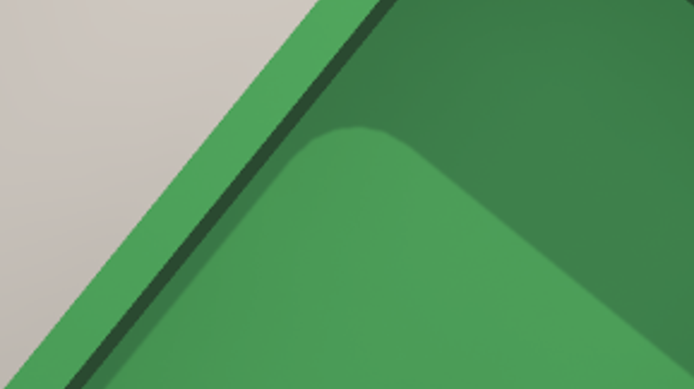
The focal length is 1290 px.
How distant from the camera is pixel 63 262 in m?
0.287

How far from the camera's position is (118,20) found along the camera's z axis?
0.920 ft

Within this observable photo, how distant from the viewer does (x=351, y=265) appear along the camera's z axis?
280mm

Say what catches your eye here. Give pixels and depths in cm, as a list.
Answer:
- bin (570, 234): 27.7 cm

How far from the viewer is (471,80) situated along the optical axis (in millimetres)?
275
